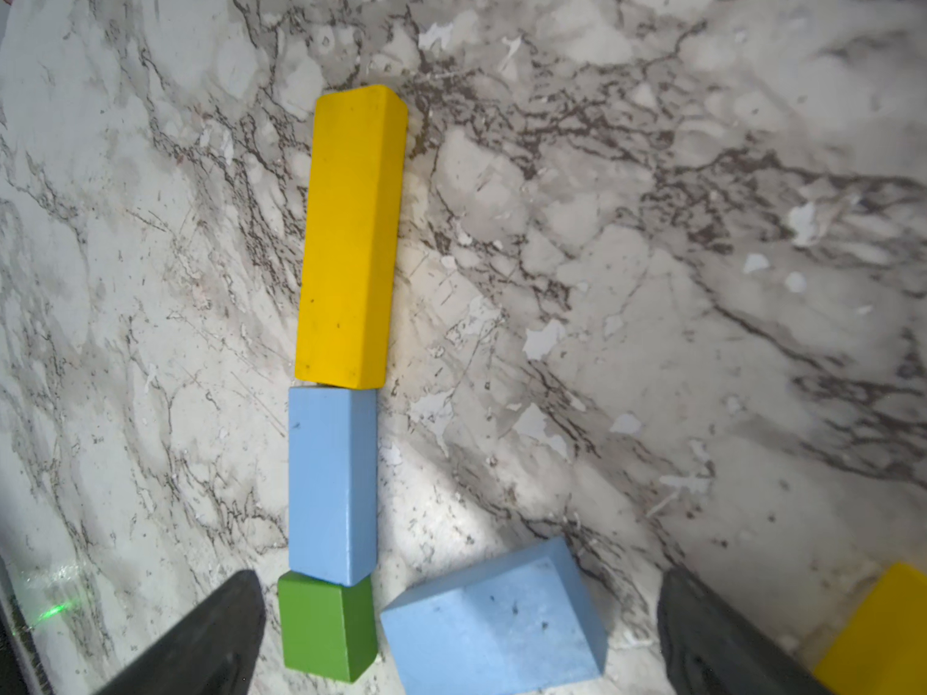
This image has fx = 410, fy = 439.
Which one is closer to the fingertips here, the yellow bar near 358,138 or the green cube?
The green cube.
